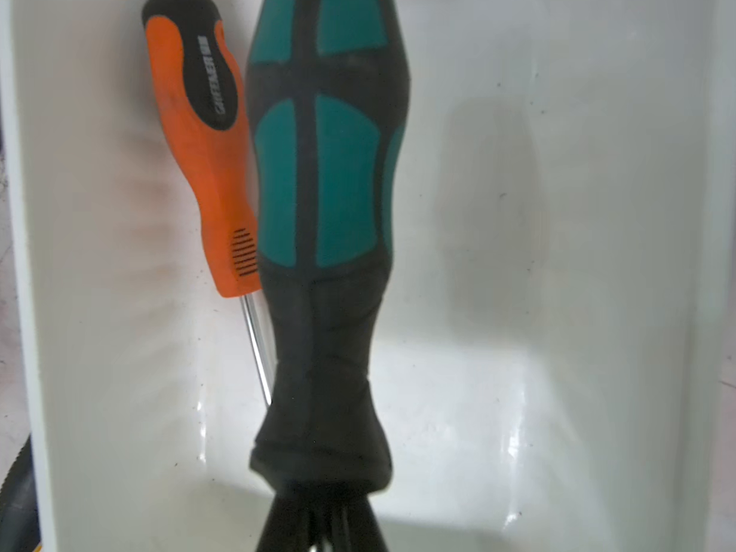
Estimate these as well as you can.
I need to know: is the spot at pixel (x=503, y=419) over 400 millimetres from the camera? No
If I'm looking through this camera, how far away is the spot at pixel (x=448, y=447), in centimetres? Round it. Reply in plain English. The spot at pixel (x=448, y=447) is at a depth of 16 centimetres.
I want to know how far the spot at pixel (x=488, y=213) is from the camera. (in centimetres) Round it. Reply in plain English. The spot at pixel (x=488, y=213) appears at a camera distance of 15 centimetres.
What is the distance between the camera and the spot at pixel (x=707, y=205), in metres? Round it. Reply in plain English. Looking through the camera, the spot at pixel (x=707, y=205) is about 0.08 metres away.
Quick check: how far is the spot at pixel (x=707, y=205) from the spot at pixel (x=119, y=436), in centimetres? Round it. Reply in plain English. In the real scene, the spot at pixel (x=707, y=205) and the spot at pixel (x=119, y=436) are separated by 17 centimetres, point to point.
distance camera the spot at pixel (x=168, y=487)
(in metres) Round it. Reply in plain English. The camera is separated from the spot at pixel (x=168, y=487) by 0.16 metres.
